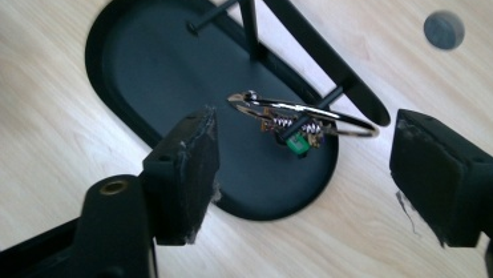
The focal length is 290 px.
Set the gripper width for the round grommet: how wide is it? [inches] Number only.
2.0

